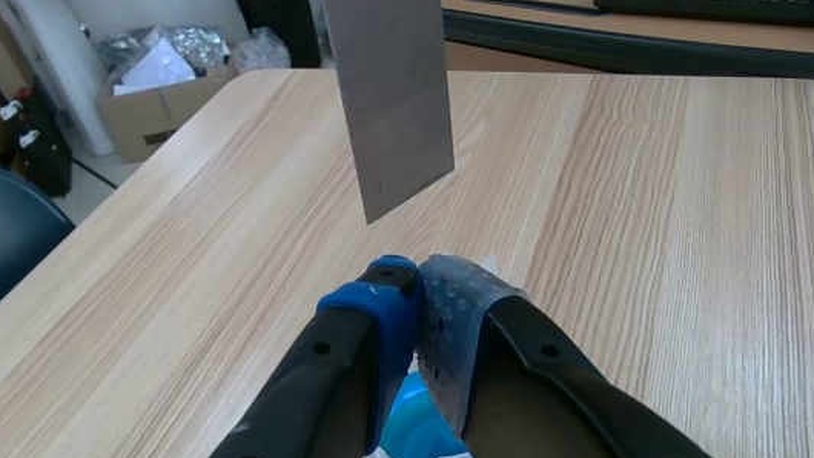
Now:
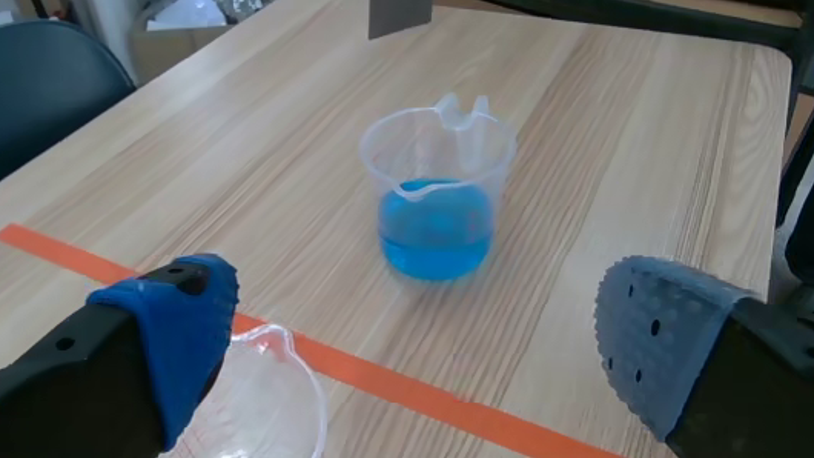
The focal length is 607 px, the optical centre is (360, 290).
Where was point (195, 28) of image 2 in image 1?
[164, 86]
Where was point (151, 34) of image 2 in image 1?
[119, 99]
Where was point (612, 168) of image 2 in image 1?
[666, 294]
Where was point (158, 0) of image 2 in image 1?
[123, 62]
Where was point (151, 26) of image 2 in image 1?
[118, 91]
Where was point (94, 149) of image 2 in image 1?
[19, 328]
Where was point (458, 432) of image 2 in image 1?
out of view
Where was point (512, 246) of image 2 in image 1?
hidden
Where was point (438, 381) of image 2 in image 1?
out of view
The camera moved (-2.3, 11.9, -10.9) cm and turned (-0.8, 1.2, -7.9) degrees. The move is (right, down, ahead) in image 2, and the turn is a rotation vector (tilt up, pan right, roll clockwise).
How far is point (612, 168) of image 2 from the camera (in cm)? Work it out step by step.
In image 1: (666, 294)
Lens distortion: small
Corrected for the turn = (666, 294) rotated by (0.8, -1.2, 7.9) degrees = (647, 326)
Parallax in y = 326 − 168 = 158 px
Pixels from centre = 326 − 290 = 36 px
Depth = (focal length × move down − pixels from centre × move ahead) ÷ parallax = (607 × 11.9 − 36 × (-10.9)) ÷ 158 = (7223.3 − (-392.4)) ÷ 158 = 7615.7 ÷ 158 = 48.2 cm
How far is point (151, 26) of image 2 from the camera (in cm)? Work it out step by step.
In image 1: (118, 91)
Lens distortion: small
Corrected for the turn = (118, 91) rotated by (0.8, -1.2, 7.9) degrees = (133, 47)
Parallax in y = 47 − 26 = 21 px
Pixels from centre = 47 − 290 = -243 px
Depth = (focal length × move down − pixels from centre × move ahead) ÷ parallax = (607 × 11.9 − (-243) × (-10.9)) ÷ 21 = (7223.3 − 2648.7) ÷ 21 = 4574.6 ÷ 21 = 217.8 cm
